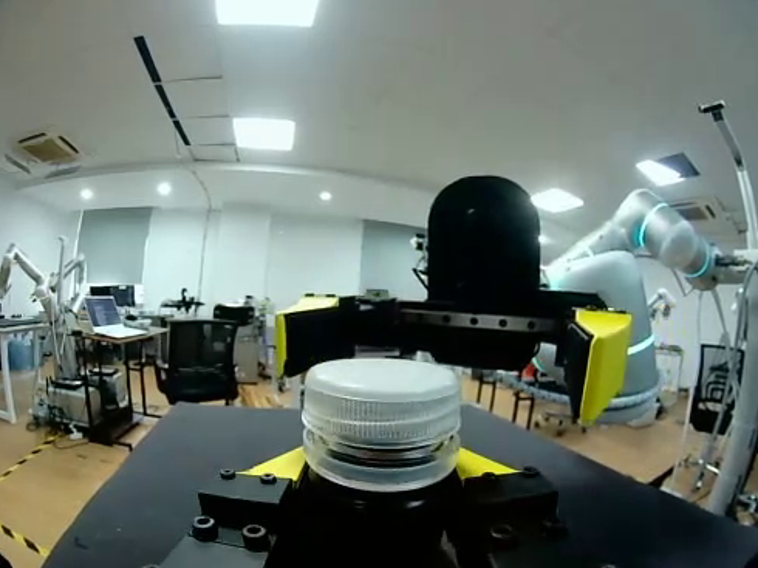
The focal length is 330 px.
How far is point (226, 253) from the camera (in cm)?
350.6
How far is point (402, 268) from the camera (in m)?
4.16
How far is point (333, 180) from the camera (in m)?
2.92
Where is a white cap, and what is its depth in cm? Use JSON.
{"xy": [382, 417], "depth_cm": 6.8}
